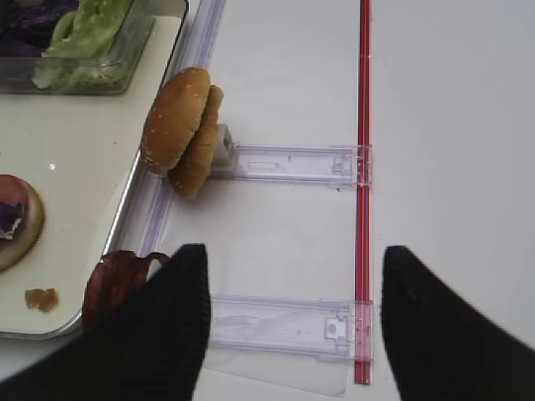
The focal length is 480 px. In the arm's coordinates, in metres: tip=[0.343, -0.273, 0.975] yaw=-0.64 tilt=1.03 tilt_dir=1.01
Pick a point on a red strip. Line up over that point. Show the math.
Red strip: pixel (363, 227)
Spot straight below the gripper: (335, 394)
Error right in the picture ≈ 0.024 m
Error up in the picture ≈ 0.103 m
Picture right, in the arm's axes = (cos(yaw), sin(yaw)) = (cos(-0.64), sin(-0.64)) = (0.802, -0.597)
Picture up, in the arm's axes = (-sin(yaw), cos(yaw)) = (0.597, 0.802)
Move = error right × picture right + error up × picture up = 0.024 × (0.802, -0.597) + 0.103 × (0.597, 0.802) = (0.081, 0.068) m
Target = tip + move = (0.343, -0.273) + (0.081, 0.068) = (0.424, -0.205) m
Distance to move = √(0.081² + 0.068²) = 0.106 m
Lined up to begin with (within 0.02 m)? 0.106 ≥ 0.02, so no
